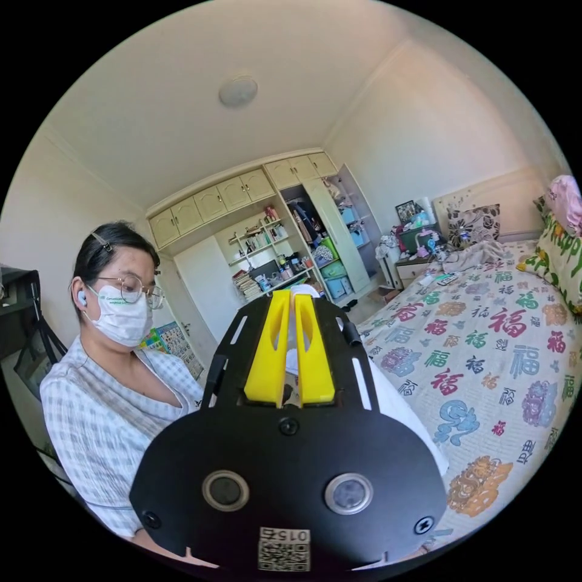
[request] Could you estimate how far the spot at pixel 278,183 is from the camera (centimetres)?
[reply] 257.6 centimetres
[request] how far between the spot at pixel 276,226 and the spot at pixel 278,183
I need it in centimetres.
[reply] 80.8 centimetres
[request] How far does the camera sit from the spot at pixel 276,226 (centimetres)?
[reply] 308.2 centimetres
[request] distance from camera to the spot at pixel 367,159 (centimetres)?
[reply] 207.7 centimetres
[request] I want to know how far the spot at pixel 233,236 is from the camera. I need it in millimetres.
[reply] 3063 millimetres
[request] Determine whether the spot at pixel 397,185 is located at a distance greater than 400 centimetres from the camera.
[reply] no
